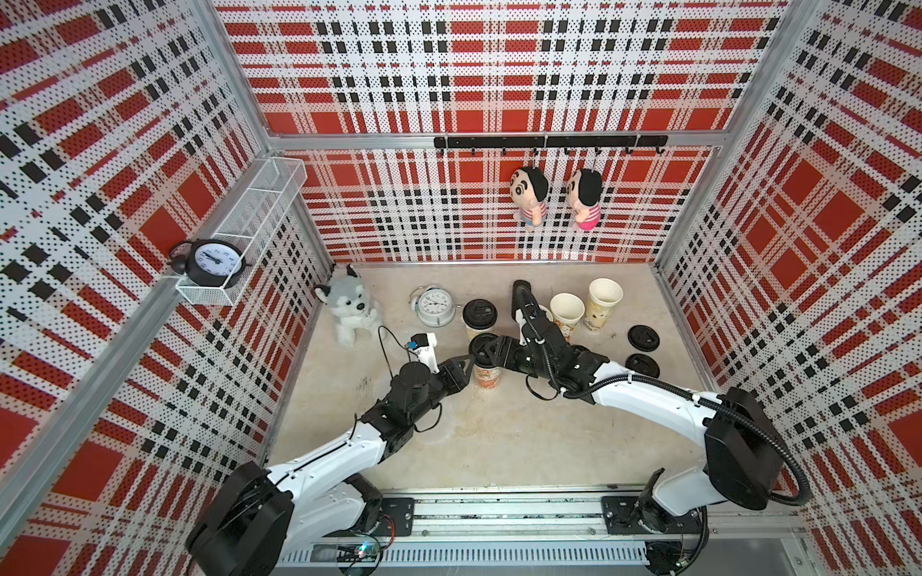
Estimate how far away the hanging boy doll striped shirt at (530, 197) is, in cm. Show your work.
True size ≈ 16.7 cm
Edge pixels: (530, 166), (530, 228)
Apparent size = 228 - 166 = 62 px
Focal length ≈ 350 px
Distance from the camera = focal length × true size / apparent size = 350 × 16.7 / 62 = 94.3 cm
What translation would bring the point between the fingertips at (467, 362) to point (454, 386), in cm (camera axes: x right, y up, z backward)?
-2.2, -3.0, 10.3
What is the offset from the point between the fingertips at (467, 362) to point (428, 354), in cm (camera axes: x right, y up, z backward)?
-7.7, 3.5, 8.9
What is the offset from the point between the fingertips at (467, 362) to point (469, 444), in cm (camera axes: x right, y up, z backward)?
0.5, -20.4, -2.9
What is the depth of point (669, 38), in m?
0.76
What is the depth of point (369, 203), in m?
1.09
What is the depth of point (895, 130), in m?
0.57
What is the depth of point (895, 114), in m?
0.57
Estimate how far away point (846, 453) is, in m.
0.65
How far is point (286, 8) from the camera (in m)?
0.72
